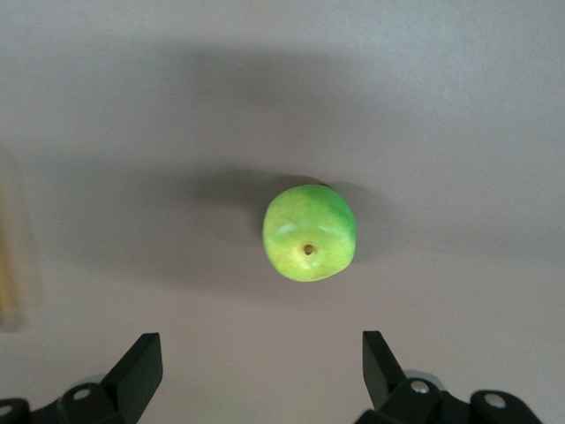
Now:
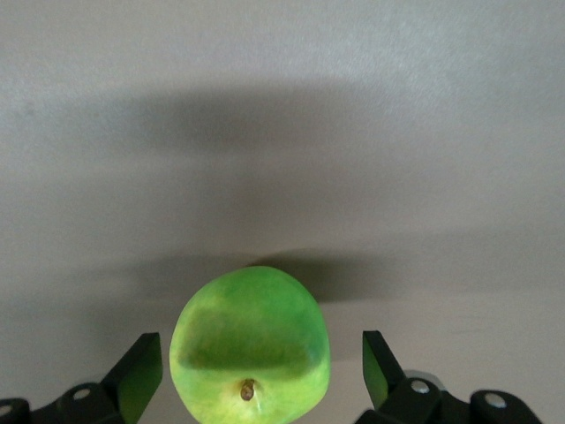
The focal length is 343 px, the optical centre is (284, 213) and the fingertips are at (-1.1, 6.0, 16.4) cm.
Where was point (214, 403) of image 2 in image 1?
[288, 252]
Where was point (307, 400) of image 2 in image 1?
[342, 261]
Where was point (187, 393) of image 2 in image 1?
[274, 243]
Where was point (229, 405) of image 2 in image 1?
[296, 256]
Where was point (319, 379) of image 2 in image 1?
[349, 251]
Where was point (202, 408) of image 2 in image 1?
[281, 253]
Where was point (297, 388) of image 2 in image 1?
[339, 252]
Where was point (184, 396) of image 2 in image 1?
[271, 245]
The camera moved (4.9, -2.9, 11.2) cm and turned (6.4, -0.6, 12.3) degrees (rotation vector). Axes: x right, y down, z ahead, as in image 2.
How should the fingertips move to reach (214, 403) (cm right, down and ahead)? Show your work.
Same point in image 1: (288, 252)
Lens distortion: small
With the camera's turn undone = (288, 252) rotated by (-6.4, 0.6, -12.3) degrees = (304, 289)
Disparity in y = 289 − 403 = -114 px
Pixels from centre = 289 − 213 = 76 px
Depth = (focal length × move down − pixels from centre × move ahead) / disparity = (343 × (-2.9) − 76 × 11.2) / (-114) = (-994.7 − 851.2) / (-114) = -1845.9 / (-114) = 16.2 cm
Right of the camera ≈ -3.4 cm
Down from the camera ≈ 9.1 cm
From the fingertips = (right, down, depth) − fingertips = (-3.4, 9.1, 16.2) − (-1.1, 6.0, 16.4) = (-2.3, 3.1, -0.2) cm
Between the fingers? no
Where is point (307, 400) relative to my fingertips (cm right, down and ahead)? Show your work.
Same point in image 1: (342, 261)
Lens distortion: small
With the camera's turn undone = (342, 261) rotated by (-6.4, 0.6, -12.3) degrees = (360, 286)
Disparity in y = 286 − 400 = -114 px
Pixels from centre = 286 − 213 = 73 px
Depth = (focal length × move down − pixels from centre × move ahead) / disparity = (343 × (-2.9) − 73 × 11.2) / (-114) = (-994.7 − 817.6) / (-114) = -1812.3 / (-114) = 15.9 cm
Right of the camera = (x − centre x) × depth / focal length = (307 − 284) × 15.9 / 343 = 1.1 cm
Down from the camera = (y − centre y) × depth / focal length = (400 − 213) × 15.9 / 343 = 8.7 cm
From the fingertips = (right, down, depth) − fingertips = (1.1, 8.7, 15.9) − (-1.1, 6.0, 16.4) = (2.2, 2.7, -0.5) cm
Between the fingers? no
